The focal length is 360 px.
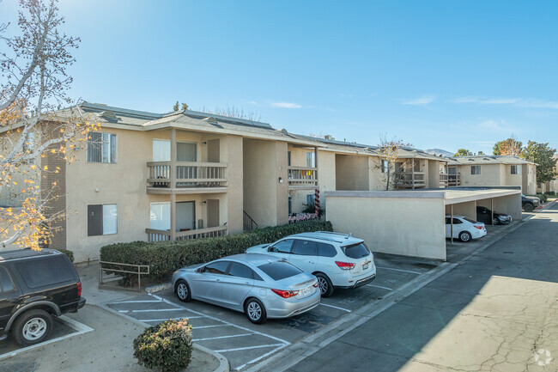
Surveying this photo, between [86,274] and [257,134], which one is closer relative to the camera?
[86,274]

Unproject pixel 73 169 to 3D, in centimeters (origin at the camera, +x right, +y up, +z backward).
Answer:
(-786, 62, -1362)

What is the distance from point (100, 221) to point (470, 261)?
15790mm

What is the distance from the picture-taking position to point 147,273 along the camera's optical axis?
36.7 feet

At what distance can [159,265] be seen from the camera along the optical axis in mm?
11875

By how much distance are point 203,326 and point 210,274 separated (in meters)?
1.63

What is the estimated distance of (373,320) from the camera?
898cm

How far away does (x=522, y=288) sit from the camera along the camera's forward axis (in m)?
11.5

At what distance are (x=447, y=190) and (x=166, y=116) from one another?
21.3 meters

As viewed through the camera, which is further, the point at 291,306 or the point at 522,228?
the point at 522,228

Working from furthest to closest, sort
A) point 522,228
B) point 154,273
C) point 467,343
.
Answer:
point 522,228 > point 154,273 > point 467,343

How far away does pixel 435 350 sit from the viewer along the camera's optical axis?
283 inches

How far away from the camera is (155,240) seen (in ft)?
51.4

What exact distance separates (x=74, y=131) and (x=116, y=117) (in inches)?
310

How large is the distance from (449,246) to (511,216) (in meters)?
15.0

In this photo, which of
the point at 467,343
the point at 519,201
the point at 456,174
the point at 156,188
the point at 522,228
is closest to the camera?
the point at 467,343

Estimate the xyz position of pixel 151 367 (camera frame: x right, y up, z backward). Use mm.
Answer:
(-2109, -2997, -5891)

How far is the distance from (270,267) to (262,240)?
22.0ft

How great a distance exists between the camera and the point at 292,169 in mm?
20266

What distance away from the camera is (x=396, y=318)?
9102mm

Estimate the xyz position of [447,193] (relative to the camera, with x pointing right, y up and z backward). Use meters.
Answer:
(9.62, -0.44, -20.30)

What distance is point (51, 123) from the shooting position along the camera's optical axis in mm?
13188
